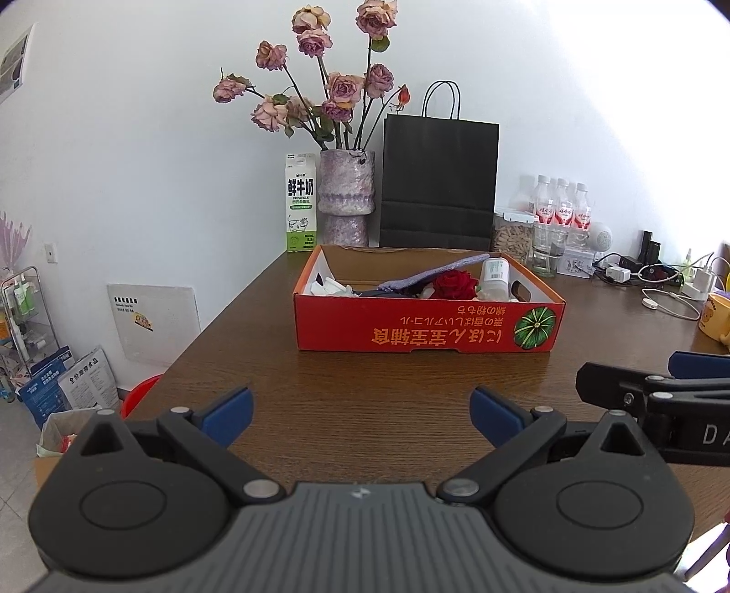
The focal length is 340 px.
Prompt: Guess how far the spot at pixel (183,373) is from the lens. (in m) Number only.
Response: 0.346

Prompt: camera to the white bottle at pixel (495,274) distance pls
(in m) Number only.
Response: 0.450

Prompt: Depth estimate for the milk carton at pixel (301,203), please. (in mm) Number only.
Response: 764

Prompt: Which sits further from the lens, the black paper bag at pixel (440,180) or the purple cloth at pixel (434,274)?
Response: black paper bag

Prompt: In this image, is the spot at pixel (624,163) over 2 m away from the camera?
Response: no

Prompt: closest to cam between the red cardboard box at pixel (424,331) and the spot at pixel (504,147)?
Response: red cardboard box at pixel (424,331)

